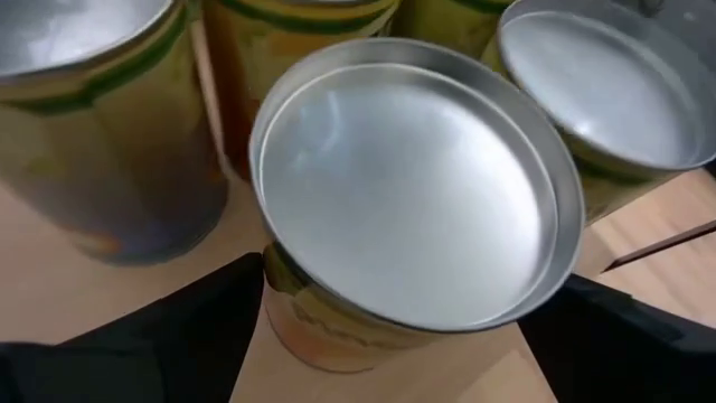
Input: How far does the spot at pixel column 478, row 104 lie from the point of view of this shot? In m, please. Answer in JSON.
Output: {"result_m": 0.093}
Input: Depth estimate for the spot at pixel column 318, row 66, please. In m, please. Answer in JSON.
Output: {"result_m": 0.086}
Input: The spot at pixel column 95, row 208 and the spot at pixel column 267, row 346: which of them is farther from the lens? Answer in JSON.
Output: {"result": "spot at pixel column 267, row 346"}
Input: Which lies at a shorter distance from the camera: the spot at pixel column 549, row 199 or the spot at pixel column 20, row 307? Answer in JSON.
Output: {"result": "spot at pixel column 549, row 199"}
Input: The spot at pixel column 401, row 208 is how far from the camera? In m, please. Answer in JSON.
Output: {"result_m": 0.078}
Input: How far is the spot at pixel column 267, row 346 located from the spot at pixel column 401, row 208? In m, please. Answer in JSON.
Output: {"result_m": 0.094}
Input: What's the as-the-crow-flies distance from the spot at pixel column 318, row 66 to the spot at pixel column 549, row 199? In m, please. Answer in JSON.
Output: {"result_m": 0.064}
